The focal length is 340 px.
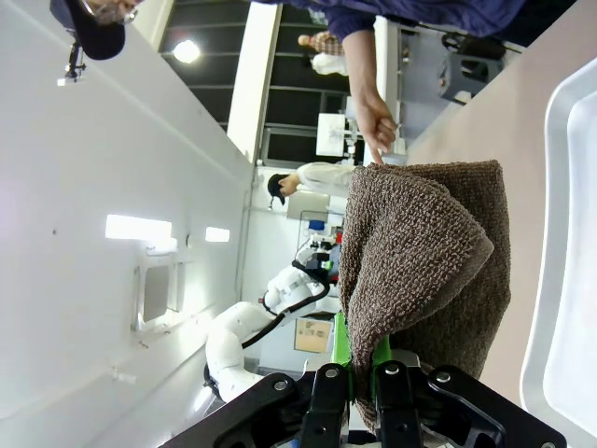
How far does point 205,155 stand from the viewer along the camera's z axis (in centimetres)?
399.1

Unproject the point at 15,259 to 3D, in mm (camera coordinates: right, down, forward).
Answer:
(-1423, 131, 1326)

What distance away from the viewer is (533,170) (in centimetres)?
35.3

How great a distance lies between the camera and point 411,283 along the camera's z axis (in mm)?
113

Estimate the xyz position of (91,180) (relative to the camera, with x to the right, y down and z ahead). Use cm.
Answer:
(-132.1, -35.2, 195.0)

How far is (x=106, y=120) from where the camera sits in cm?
201.5

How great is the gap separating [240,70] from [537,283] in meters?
6.81

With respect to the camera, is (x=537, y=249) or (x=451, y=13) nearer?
(x=537, y=249)

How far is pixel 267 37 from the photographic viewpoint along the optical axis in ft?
19.88

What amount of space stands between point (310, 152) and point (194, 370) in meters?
4.44

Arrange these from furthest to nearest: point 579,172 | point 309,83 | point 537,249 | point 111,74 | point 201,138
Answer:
1. point 309,83
2. point 201,138
3. point 111,74
4. point 537,249
5. point 579,172

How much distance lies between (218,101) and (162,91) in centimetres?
369.0

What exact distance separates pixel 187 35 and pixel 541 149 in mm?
7269

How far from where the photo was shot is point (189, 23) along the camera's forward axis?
5.87m

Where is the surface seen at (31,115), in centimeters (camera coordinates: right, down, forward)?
(-137.0, -62.2, 132.2)

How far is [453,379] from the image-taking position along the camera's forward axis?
9.7 centimetres

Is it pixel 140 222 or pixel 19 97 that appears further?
pixel 140 222

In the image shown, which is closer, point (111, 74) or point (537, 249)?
point (537, 249)

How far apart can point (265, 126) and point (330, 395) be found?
22.044 feet

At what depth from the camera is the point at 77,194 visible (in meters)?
1.82

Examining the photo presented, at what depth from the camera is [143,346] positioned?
2735 mm

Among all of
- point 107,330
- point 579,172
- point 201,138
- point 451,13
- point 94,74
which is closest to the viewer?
point 579,172

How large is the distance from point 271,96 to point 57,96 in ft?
17.91
